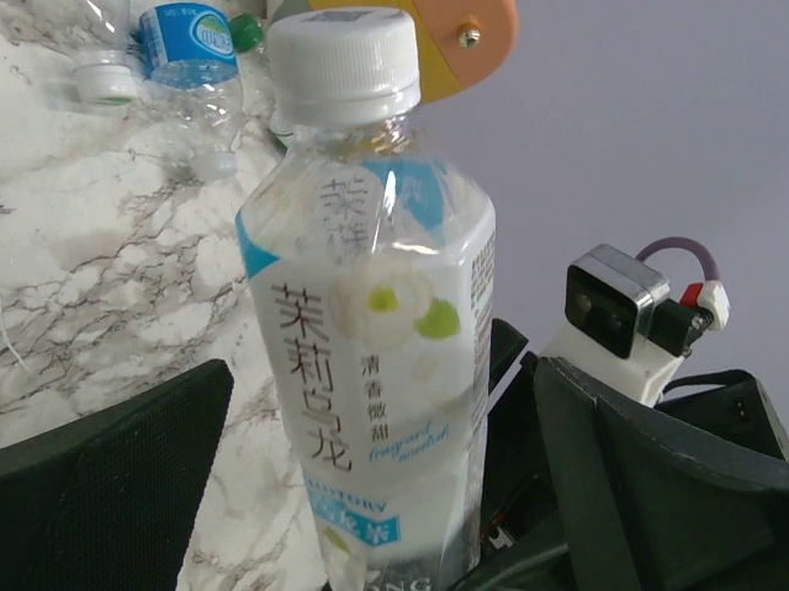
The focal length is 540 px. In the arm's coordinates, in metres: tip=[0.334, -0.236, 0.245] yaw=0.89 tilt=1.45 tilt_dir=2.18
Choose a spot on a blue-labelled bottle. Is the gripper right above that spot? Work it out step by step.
Blue-labelled bottle: at (367, 224)
Spot straight below the gripper: (380, 368)
Gap right in the image ≈ -0.047 m
Gap up in the image ≈ 0.016 m
Image right, in the arm's axes = (cos(yaw), sin(yaw)) = (cos(0.89), sin(0.89)) = (0.629, 0.777)
Image up, in the arm's axes = (-sin(yaw), cos(yaw)) = (-0.777, 0.629)
Move = gap right × image right + gap up × image up = -0.047 × (0.629, 0.777) + 0.016 × (-0.777, 0.629) = (-0.042, -0.026) m
Target = tip + move = (0.334, -0.236) + (-0.042, -0.026) = (0.292, -0.262) m
Length of the move = √((-0.042)² + (-0.026)²) = 0.049 m
Lined up (within 0.02 m)? 0.049 ≥ 0.02, so no
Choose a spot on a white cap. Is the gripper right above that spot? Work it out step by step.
White cap: at (342, 49)
Spot straight below the gripper: (380, 368)
Gap right in the image ≈ -0.065 m
Gap up in the image ≈ 0.045 m
Image right, in the arm's axes = (cos(yaw), sin(yaw)) = (cos(0.89), sin(0.89)) = (0.629, 0.777)
Image up, in the arm's axes = (-sin(yaw), cos(yaw)) = (-0.777, 0.629)
Move = gap right × image right + gap up × image up = -0.065 × (0.629, 0.777) + 0.045 × (-0.777, 0.629) = (-0.076, -0.022) m
Target = tip + move = (0.334, -0.236) + (-0.076, -0.022) = (0.258, -0.258) m
Length of the move = √((-0.076)² + (-0.022)²) = 0.079 m
Lined up (within 0.02 m)? 0.079 ≥ 0.02, so no
